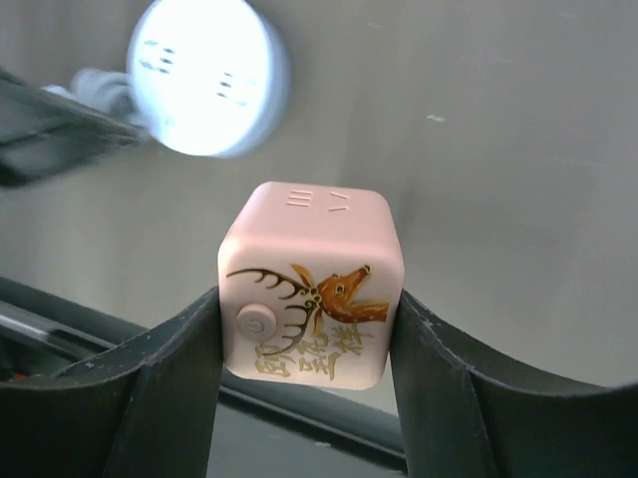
Prompt: What's the range from the camera to the spot at column 183, row 313?
A: 71 millimeters B: 113 millimeters C: 45 millimeters D: 28 millimeters
Response: B

Prompt: The spot at column 56, row 58 to the spot at column 183, row 313, how far?
A: 157 millimeters B: 320 millimeters
Response: B

Prompt: Do you think the spot at column 56, row 58 or the spot at column 611, row 50 is closer to the camera?
A: the spot at column 611, row 50 B: the spot at column 56, row 58
Response: A

Prompt: In the actual world, the spot at column 331, row 279 is how far from the spot at column 56, row 229?
A: 326 millimeters B: 853 millimeters C: 527 millimeters D: 201 millimeters
Response: A

Prompt: Could you estimate how far the spot at column 56, row 229 is from the camera?
A: 343 millimeters B: 163 millimeters
Response: A

Prompt: Compute the depth of the spot at column 108, row 67 in camera coordinates.
A: 139 millimeters B: 302 millimeters
Response: B

Prompt: From this vantage point, how far off is the spot at column 331, row 279?
A: 81 millimeters B: 120 millimeters C: 37 millimeters D: 55 millimeters
Response: B

